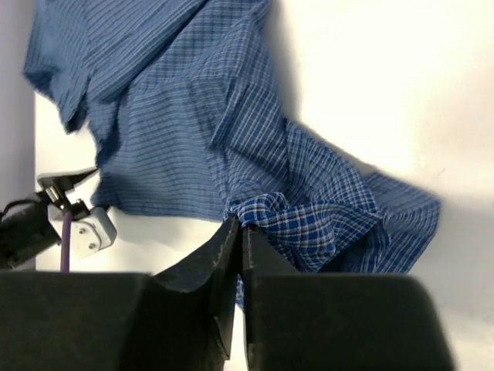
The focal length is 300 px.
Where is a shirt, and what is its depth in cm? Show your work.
Pixel: (177, 116)
Edges: (203, 218), (266, 19)
Size in pixels = √((266 - 203)² + (218 - 19)²) = 209 px
True size ≈ 23.1 cm
Depth = focal length × true size / size in pixels = 300 × 23.1 / 209 = 33.2 cm
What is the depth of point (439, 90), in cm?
23.2
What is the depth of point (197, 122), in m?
0.318
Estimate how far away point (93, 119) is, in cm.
44.1
